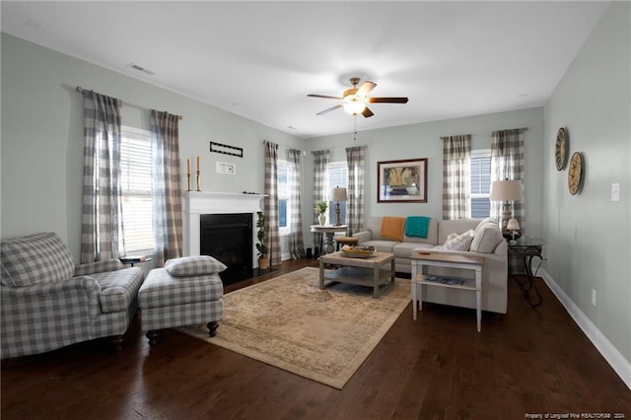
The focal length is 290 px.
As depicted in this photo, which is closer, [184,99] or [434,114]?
[184,99]

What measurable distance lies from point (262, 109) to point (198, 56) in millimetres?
1807

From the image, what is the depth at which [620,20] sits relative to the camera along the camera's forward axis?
215cm

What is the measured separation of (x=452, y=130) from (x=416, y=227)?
1.91 metres

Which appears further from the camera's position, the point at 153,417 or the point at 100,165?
the point at 100,165

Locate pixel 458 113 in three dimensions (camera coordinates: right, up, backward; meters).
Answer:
(2.52, 1.69, -5.15)

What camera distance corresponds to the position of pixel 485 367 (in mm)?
2123

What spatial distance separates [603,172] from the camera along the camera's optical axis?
2.38m

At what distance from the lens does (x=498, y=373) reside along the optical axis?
2.05 metres

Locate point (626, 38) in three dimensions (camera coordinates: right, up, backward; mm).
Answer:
(2193, 1206, -2064)

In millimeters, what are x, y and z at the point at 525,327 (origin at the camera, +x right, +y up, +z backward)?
(1993, -1121, -2785)

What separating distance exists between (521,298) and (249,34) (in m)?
4.27

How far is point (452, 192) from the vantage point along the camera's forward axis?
5324 millimetres

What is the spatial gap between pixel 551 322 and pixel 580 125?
199 cm

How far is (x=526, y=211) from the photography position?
191 inches

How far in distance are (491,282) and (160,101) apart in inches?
180

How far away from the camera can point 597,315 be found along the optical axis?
96.4 inches

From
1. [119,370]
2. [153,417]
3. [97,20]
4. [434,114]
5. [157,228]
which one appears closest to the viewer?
[153,417]

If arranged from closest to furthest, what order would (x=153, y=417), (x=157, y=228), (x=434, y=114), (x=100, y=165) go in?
(x=153, y=417)
(x=100, y=165)
(x=157, y=228)
(x=434, y=114)

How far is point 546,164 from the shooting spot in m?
4.50

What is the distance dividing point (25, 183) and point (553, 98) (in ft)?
20.8

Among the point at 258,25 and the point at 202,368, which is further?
the point at 258,25

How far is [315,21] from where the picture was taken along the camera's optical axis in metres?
2.52
